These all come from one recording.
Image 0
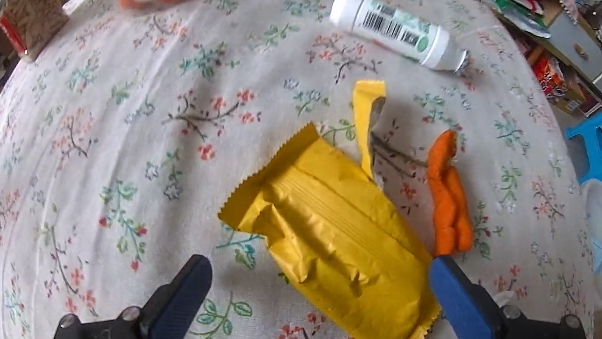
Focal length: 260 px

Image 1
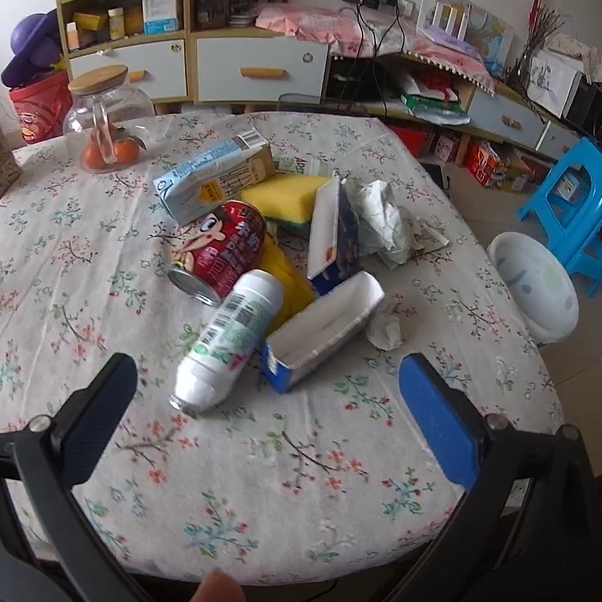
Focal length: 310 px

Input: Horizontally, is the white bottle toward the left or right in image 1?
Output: left
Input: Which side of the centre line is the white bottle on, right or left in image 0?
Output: right
